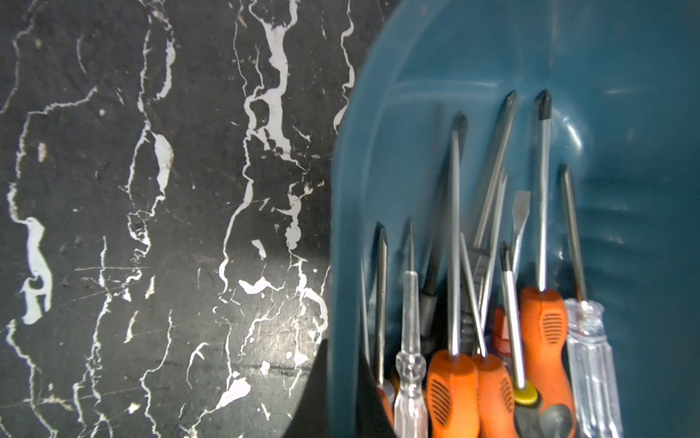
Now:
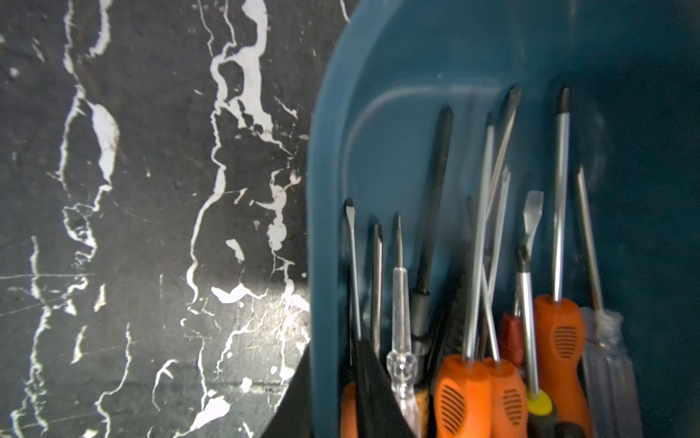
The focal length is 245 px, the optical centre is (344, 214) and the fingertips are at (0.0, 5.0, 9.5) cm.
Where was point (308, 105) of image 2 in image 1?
[319, 131]
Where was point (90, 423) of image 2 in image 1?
[135, 397]
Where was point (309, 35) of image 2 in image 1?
[320, 78]
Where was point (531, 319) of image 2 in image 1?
[515, 312]
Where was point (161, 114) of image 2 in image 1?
[205, 141]
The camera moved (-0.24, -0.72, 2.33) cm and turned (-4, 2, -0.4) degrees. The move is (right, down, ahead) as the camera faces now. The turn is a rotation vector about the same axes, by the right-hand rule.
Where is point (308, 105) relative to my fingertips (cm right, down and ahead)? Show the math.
In image 1: (319, 131)
Lens distortion: small
Without the rotation = (319, 131) rotated by (4, -2, 0.4) degrees = (310, 111)
Shift in y = 111 − 105 = 6 px, too small to triangulate
Depth by eye ≈ 10.6 cm
Right of the camera ≈ -1.5 cm
Down from the camera ≈ -4.4 cm
From the fingertips = (right, down, depth) − fingertips = (-1.5, -4.4, 10.6) − (0.0, 5.0, 9.5) = (-1.5, -9.4, 1.1) cm
Between the fingers? no
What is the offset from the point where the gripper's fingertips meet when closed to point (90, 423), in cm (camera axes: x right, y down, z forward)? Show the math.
In image 1: (135, 397)
Lens distortion: small
Without the rotation = (135, 397) rotated by (4, -2, 0.4) degrees = (129, 375)
Shift in y = 375 − 423 = -48 px
Pixels from centre = 375 − 214 = 161 px
Depth = (focal length × move down − pixels from centre × move ahead) / shift = (245 × (-0.72) − 161 × 2.33) / (-48) = (-176.4 − 375.13) / (-48) = -551.53 / (-48) = 11.5 cm
Right of the camera ≈ -11.9 cm
Down from the camera ≈ 9.2 cm
From the fingertips = (right, down, depth) − fingertips = (-11.9, 9.2, 11.5) − (0.0, 5.0, 9.5) = (-11.9, 4.2, 2.0) cm
Between the fingers? no
